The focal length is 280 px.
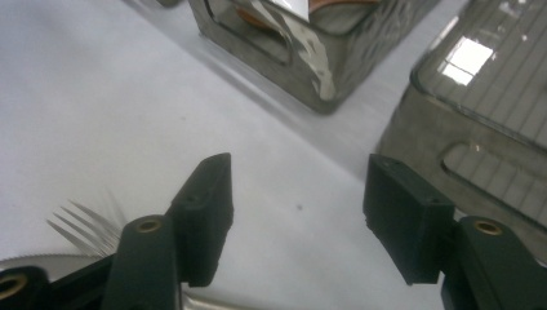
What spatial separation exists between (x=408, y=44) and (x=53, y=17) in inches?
13.66

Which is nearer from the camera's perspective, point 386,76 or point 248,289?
point 248,289

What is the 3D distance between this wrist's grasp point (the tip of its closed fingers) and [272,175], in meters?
0.084

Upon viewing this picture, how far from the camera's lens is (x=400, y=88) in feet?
0.719

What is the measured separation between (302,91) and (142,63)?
5.91 inches

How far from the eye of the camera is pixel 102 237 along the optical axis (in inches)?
7.28

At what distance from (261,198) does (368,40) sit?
0.121 meters

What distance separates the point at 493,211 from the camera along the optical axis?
15.2 cm

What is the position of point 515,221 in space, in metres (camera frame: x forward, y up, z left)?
(0.146, -0.035, -0.127)

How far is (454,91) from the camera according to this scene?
0.214 metres

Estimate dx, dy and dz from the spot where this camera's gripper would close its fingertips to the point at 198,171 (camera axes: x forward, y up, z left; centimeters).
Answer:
(-2.5, 0.2, 3.2)

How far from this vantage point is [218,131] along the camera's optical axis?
0.215 meters

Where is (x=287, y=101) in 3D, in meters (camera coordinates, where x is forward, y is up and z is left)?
(0.221, 0.042, -0.011)

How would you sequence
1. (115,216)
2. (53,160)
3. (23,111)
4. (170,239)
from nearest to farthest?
(170,239)
(115,216)
(53,160)
(23,111)

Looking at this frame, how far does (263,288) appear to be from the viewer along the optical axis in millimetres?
166

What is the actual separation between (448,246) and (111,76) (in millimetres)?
273

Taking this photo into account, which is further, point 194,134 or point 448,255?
point 194,134

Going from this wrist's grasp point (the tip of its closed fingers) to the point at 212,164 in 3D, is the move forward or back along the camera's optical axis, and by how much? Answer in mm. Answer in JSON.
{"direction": "back", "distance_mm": 21}

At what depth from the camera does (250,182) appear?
0.195 meters

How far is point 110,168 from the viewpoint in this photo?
20.8cm

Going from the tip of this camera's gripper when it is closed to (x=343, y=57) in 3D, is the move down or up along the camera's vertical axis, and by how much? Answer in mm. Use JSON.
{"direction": "up", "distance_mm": 62}

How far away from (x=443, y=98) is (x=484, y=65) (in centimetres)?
14.3

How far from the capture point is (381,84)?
22.2 cm

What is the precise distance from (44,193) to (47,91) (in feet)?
0.324

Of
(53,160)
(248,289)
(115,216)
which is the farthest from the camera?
(53,160)

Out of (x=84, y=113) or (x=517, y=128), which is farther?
(x=84, y=113)

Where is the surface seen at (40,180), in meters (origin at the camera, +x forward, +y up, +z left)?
(0.207, -0.019, 0.173)
